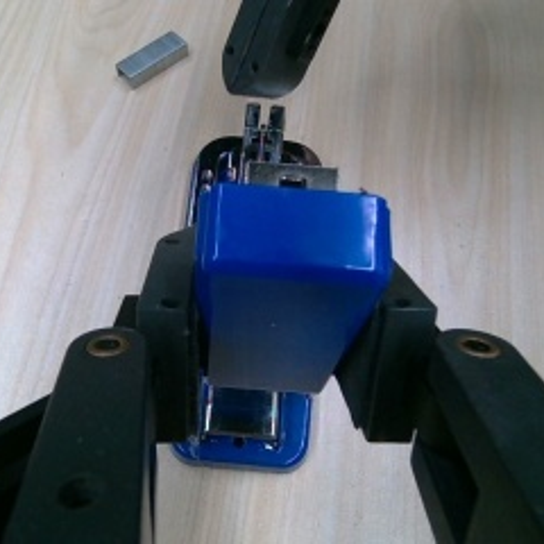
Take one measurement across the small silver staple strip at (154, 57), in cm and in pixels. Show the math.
True span ≈ 3.5 cm
Endpoints: (125, 76), (183, 40)
Apparent span = sqrt((183 - 125)^2 + (76 - 40)^2) = 68 px
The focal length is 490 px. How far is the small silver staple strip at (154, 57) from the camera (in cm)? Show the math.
Distance from the camera = focal length * true span / apparent span = 490 * 3.5 / 68 = 25.2 cm
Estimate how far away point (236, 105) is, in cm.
23.9
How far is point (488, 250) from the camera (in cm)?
20.8
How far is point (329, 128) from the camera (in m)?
0.233
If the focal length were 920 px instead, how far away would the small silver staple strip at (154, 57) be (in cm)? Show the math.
Distance from the camera = focal length * true span / apparent span = 920 * 3.5 / 68 = 47.4 cm
